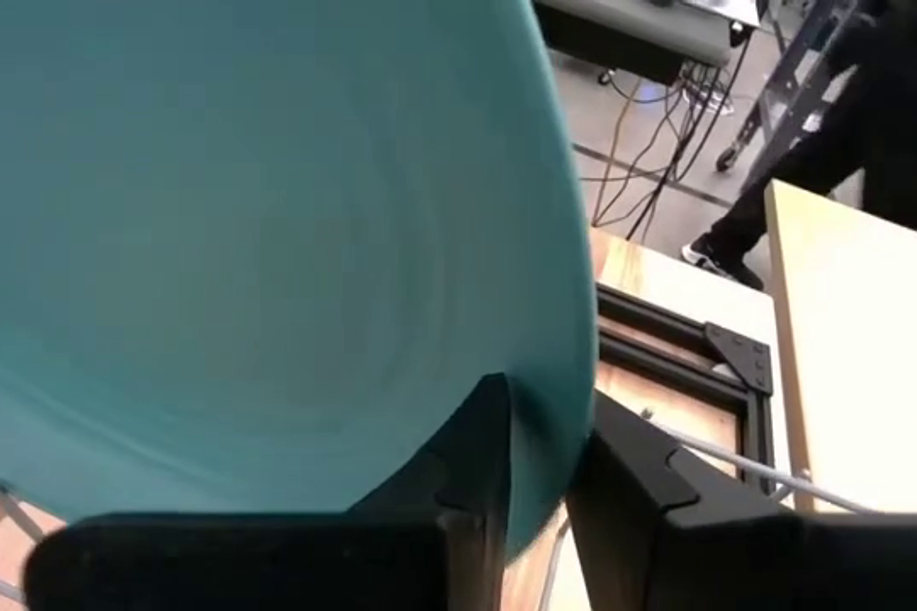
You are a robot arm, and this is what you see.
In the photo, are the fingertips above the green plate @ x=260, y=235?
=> no
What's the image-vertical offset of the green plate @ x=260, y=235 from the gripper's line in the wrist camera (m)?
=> up: 0.026
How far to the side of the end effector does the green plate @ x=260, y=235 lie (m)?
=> left: 0.065
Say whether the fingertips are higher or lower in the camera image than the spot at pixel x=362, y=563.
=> higher
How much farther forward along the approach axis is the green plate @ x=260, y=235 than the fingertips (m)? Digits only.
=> 0.036
